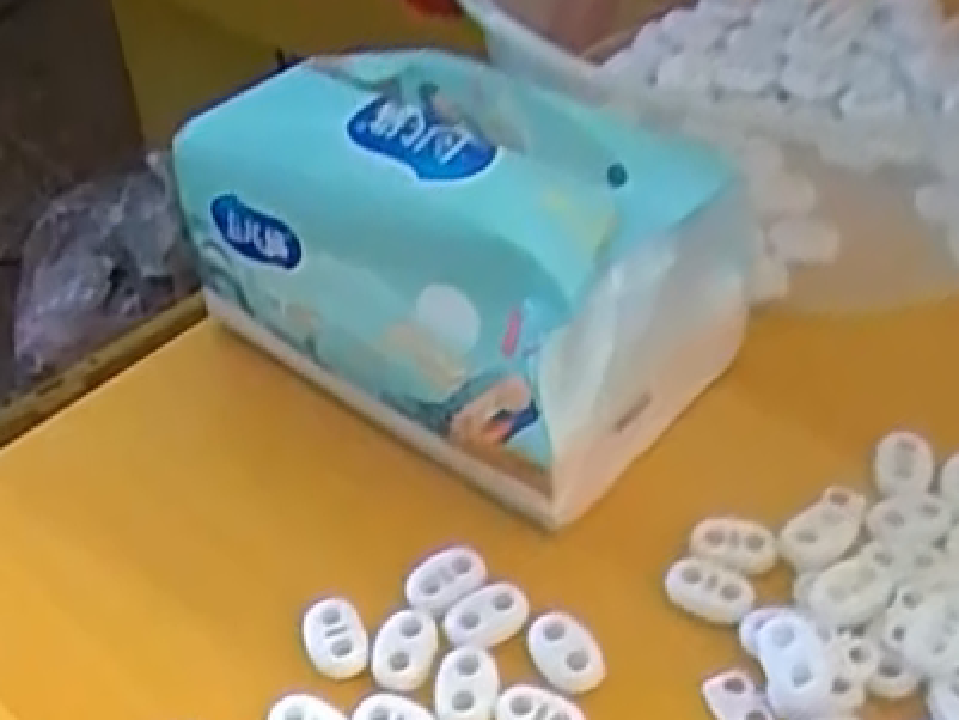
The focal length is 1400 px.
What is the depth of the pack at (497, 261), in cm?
40.3
